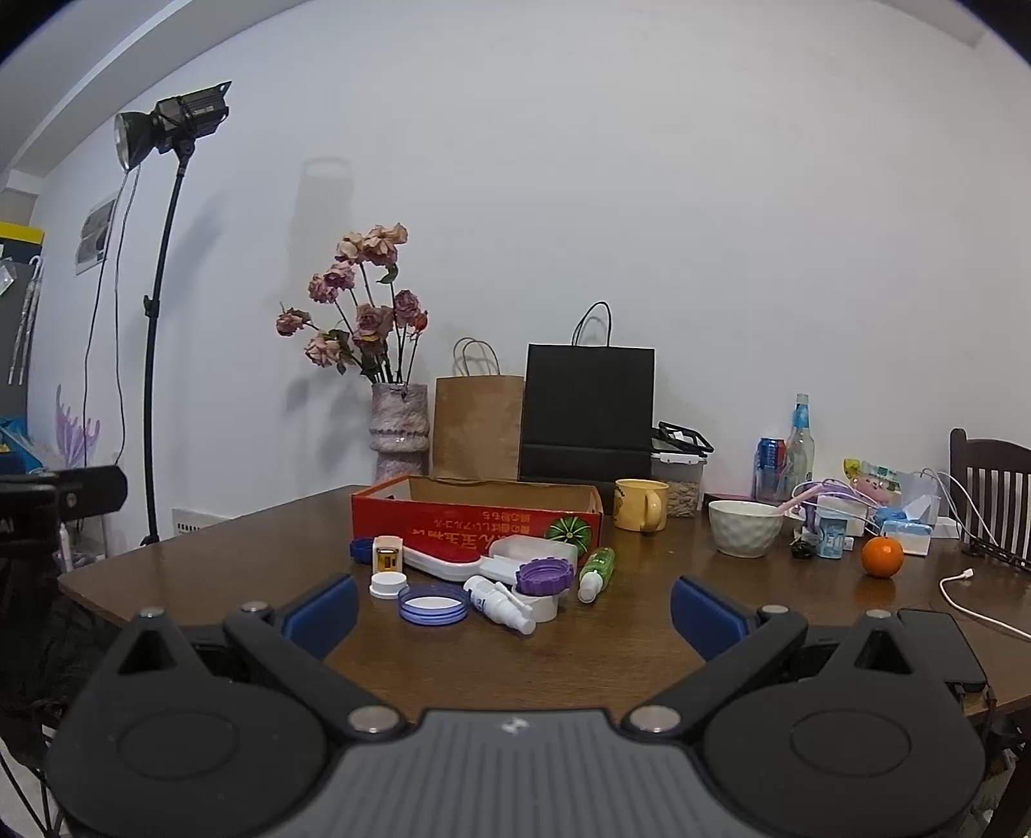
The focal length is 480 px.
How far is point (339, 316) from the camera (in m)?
1.114
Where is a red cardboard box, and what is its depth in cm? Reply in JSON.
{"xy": [467, 513], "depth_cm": 59.5}
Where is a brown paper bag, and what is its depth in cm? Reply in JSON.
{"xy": [477, 414], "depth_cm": 100.8}
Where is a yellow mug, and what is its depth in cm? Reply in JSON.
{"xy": [638, 510], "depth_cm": 77.9}
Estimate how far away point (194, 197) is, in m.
1.195
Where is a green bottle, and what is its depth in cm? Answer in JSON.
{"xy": [599, 565], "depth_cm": 50.9}
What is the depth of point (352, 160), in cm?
107.3
